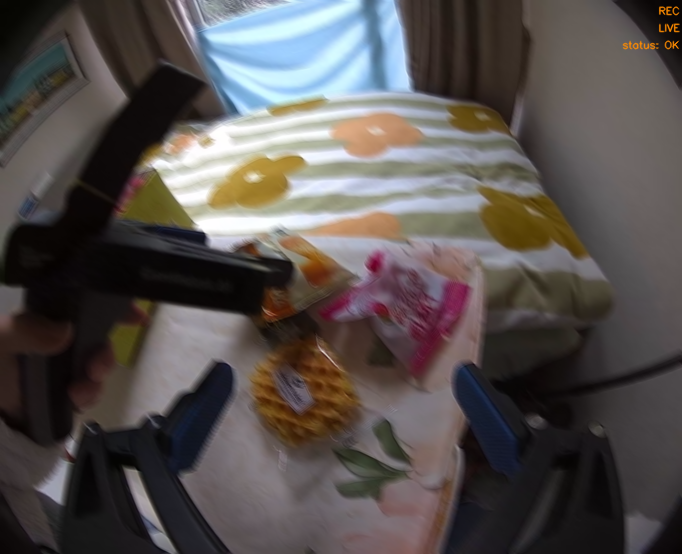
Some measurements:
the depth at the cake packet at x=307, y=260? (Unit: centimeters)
Approx. 22.4 cm

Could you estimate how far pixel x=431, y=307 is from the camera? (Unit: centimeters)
Approx. 21.9 cm

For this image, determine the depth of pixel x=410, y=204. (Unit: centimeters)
Approx. 49.2 cm

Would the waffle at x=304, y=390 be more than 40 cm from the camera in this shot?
No

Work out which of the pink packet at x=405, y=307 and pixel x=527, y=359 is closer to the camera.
The pink packet at x=405, y=307

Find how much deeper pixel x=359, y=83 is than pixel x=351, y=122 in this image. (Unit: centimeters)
Approx. 27.4 cm

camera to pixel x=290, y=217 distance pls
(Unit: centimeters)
Approx. 58.2 cm

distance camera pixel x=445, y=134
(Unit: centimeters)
Approx. 66.4 cm

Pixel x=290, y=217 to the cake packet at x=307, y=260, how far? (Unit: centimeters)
Approx. 39.5 cm

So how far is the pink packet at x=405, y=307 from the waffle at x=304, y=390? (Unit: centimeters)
Approx. 10.3 cm

